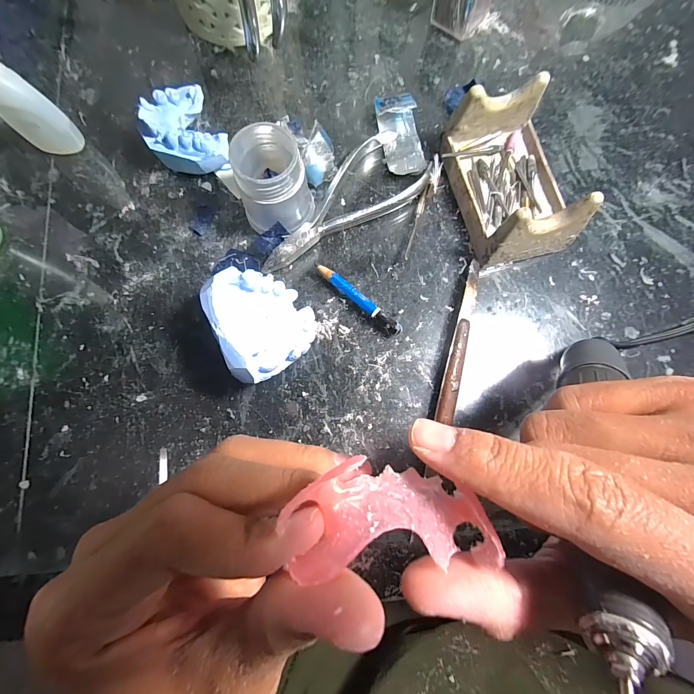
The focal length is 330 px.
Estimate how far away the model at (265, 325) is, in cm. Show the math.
Endpoints: (229, 266), (276, 375)
Actual size: about 6.7 cm
Size in the image = sqrt((276 - 229)^2 + (375 - 266)^2) = 119 px
Depth = focal length * actual size / size in the image = 330 * 6.7 / 119 = 18.6 cm
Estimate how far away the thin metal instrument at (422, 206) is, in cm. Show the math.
Endpoints: (439, 155), (404, 260)
Actual size: about 7.4 cm
Size in the image = sqrt((439 - 404)^2 + (260 - 155)^2) = 111 px
Depth = focal length * actual size / size in the image = 330 * 7.4 / 111 = 22.0 cm
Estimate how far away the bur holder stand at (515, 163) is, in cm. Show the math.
Endpoints: (479, 84), (539, 256)
Actual size: about 11.4 cm
Size in the image = sqrt((539 - 479)^2 + (256 - 84)^2) = 182 px
Depth = focal length * actual size / size in the image = 330 * 11.4 / 182 = 20.7 cm
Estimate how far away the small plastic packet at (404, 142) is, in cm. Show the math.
Endpoints: (393, 96), (407, 175)
Actual size: about 5.5 cm
Size in the image = sqrt((407 - 393)^2 + (175 - 96)^2) = 80 px
Depth = focal length * actual size / size in the image = 330 * 5.5 / 80 = 22.7 cm
